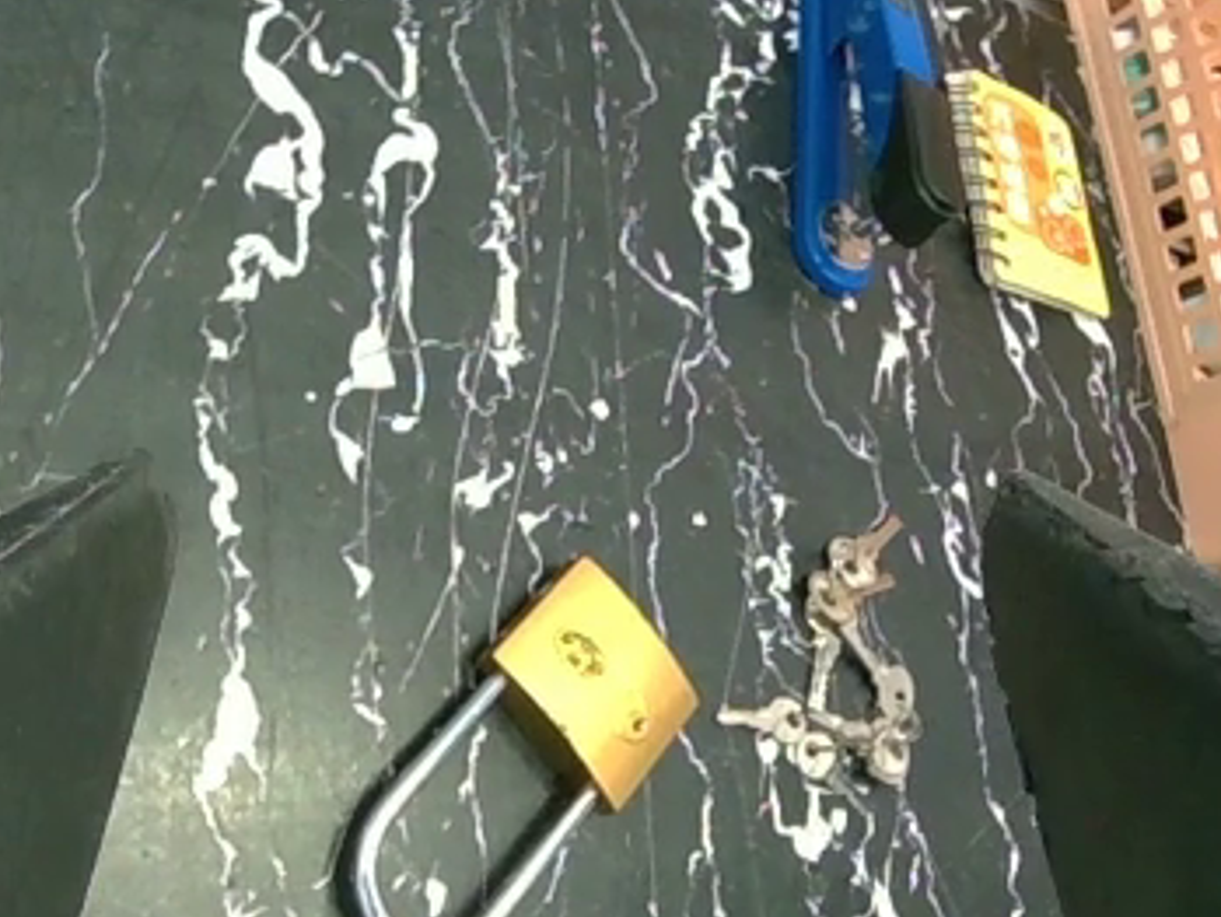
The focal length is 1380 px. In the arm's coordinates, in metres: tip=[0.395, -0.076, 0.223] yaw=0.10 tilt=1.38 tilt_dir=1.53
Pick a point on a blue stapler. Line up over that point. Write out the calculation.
Blue stapler: at (876, 173)
Where the gripper would land: (12, 748)
Error right in the image ≈ 0.250 m
Error up in the image ≈ 0.222 m
Image right, in the arm's axes = (cos(yaw), sin(yaw)) = (cos(0.10), sin(0.10)) = (0.995, 0.100)
Image up, in the arm's axes = (-sin(yaw), cos(yaw)) = (-0.100, 0.995)
Move = error right × image right + error up × image up = 0.250 × (0.995, 0.100) + 0.222 × (-0.100, 0.995) = (0.227, 0.246) m
New position = tip + move = (0.395, -0.076) + (0.227, 0.246) = (0.622, 0.170) m
Length of the move = √(0.227² + 0.246²) = 0.335 m
Lined up already (within 0.02 m)? 0.335 ≥ 0.02, so no
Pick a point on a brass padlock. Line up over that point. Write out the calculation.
Brass padlock: at (589, 677)
Where the gripper would land: (12, 748)
Error right in the image ≈ 0.144 m
Error up in the image ≈ 0.032 m
Image right, in the arm's axes = (cos(yaw), sin(yaw)) = (cos(0.10), sin(0.10)) = (0.995, 0.100)
Image up, in the arm's axes = (-sin(yaw), cos(yaw)) = (-0.100, 0.995)
Move = error right × image right + error up × image up = 0.144 × (0.995, 0.100) + 0.032 × (-0.100, 0.995) = (0.140, 0.046) m
New position = tip + move = (0.395, -0.076) + (0.140, 0.046) = (0.535, -0.030) m
Length of the move = √(0.140² + 0.046²) = 0.147 m
Lined up already (within 0.02 m)? 0.147 ≥ 0.02, so no
